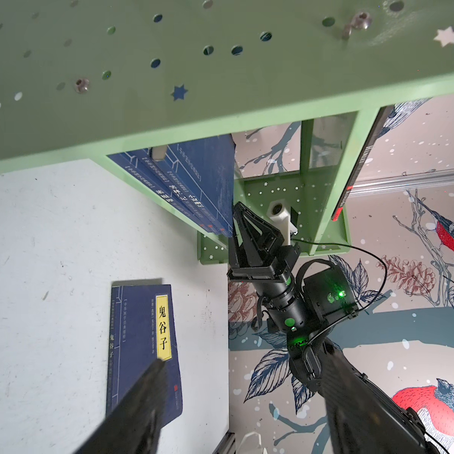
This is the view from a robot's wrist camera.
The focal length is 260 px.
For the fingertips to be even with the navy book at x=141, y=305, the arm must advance 21 centimeters.
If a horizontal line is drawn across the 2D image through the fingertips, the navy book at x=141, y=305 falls above it.
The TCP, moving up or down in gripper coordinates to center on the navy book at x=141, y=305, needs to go 17 centimeters down.
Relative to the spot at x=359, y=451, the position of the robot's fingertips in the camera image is higher.
